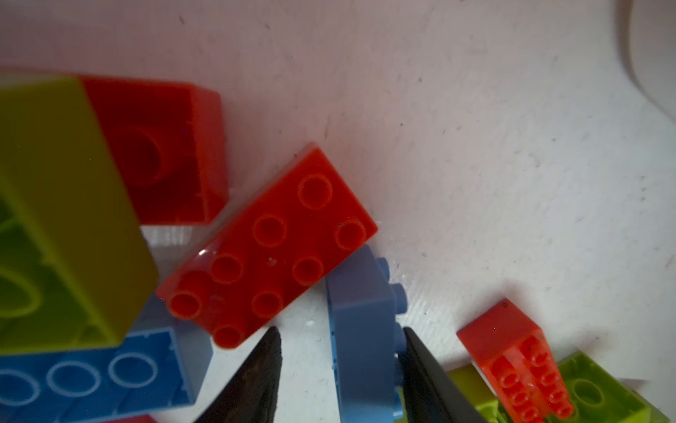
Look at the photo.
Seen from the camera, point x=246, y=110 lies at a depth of 76 millimetres.
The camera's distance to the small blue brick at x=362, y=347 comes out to 75 millimetres.
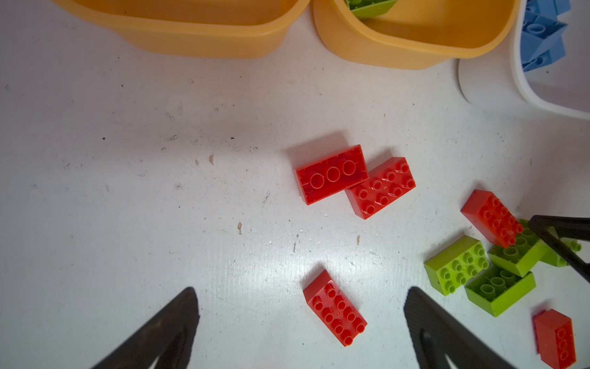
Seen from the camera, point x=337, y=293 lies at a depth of 211 millimetres.
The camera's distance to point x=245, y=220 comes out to 207 millimetres.
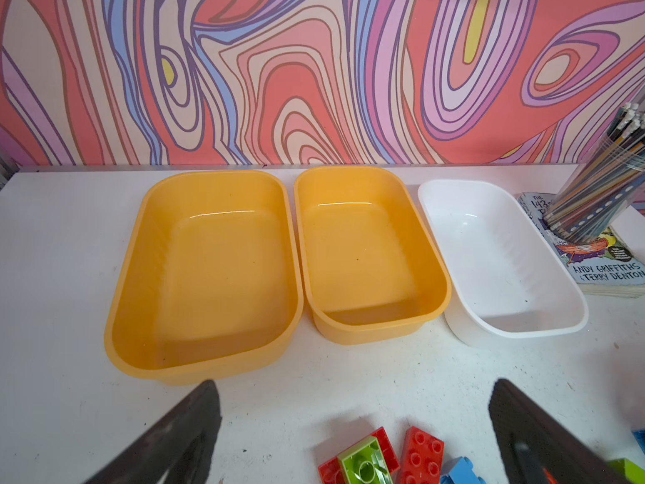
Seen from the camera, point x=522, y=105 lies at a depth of 529 millimetres.
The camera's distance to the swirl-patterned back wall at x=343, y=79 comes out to 465 millimetres.
